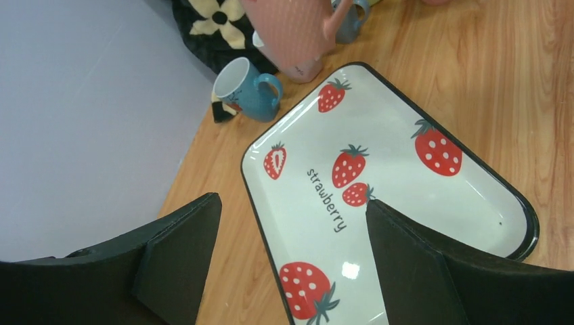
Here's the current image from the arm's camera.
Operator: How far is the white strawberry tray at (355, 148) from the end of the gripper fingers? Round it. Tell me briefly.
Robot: My estimate: 11 inches.
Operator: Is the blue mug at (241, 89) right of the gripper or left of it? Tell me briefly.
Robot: Confirmed: left.
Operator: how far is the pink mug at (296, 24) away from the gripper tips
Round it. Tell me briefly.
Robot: approx 6 inches
